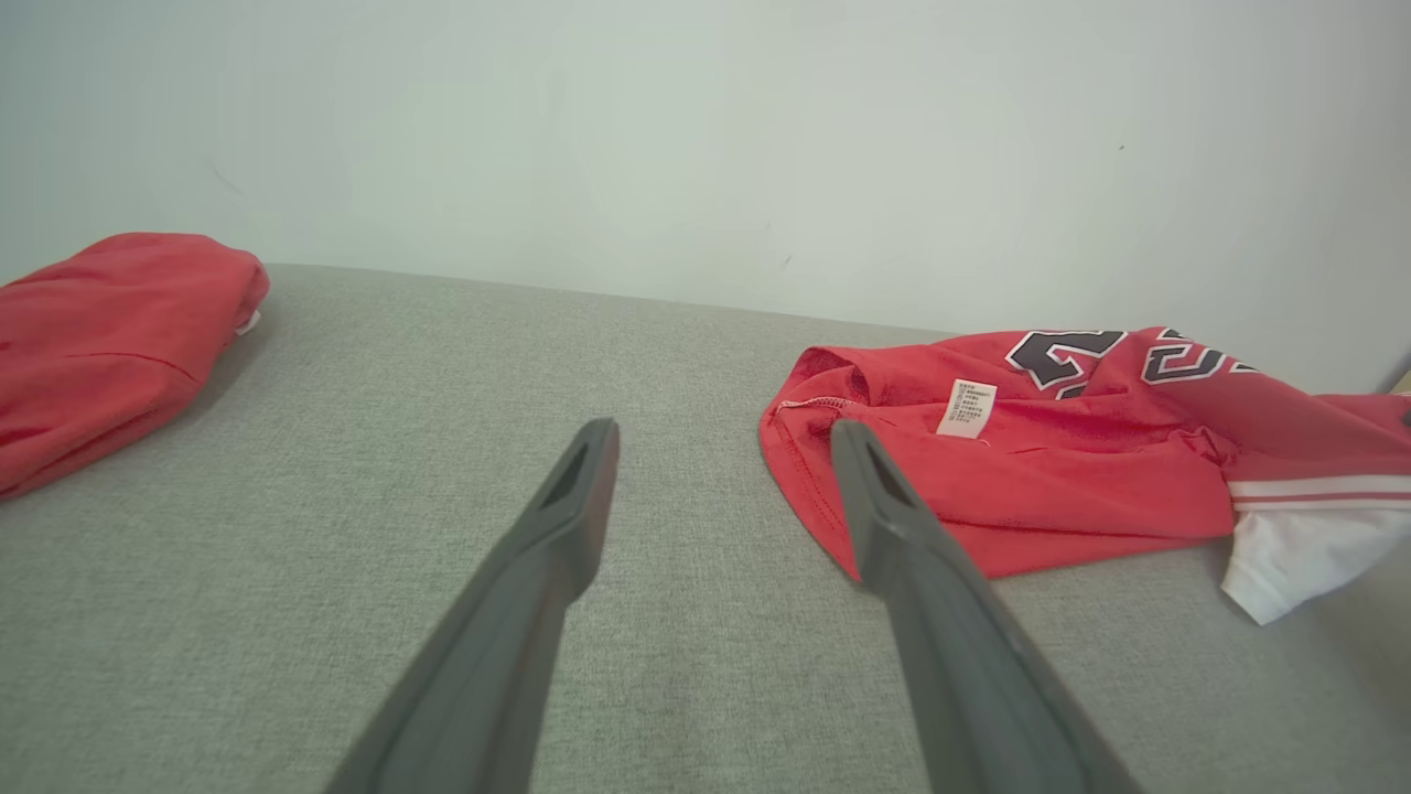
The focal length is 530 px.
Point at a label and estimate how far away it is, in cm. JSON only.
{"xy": [972, 395], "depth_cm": 27.5}
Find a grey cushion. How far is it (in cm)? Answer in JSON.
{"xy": [237, 569], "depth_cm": 18.4}
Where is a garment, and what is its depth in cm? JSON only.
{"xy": [1143, 439], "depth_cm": 30.2}
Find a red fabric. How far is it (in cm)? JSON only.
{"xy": [119, 321], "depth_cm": 21.5}
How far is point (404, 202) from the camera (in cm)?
54.0
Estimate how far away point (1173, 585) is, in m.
0.261
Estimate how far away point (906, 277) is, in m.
0.677
